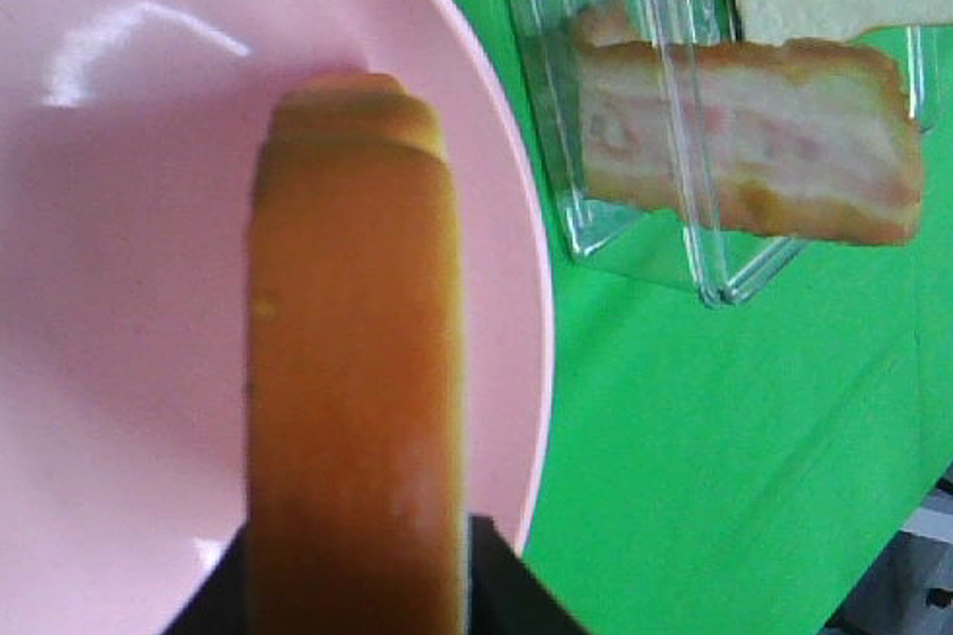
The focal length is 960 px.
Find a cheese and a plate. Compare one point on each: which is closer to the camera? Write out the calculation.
Cheese: pixel (356, 513), depth ≈ 7.2 cm
Plate: pixel (6, 109), depth ≈ 16.2 cm
Depths: 7.2 < 16.2
Closer to the camera: cheese
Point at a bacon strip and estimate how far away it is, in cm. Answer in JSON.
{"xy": [814, 154], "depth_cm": 19.7}
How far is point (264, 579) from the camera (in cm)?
7.4
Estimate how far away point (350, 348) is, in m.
0.07
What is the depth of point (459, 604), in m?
0.08
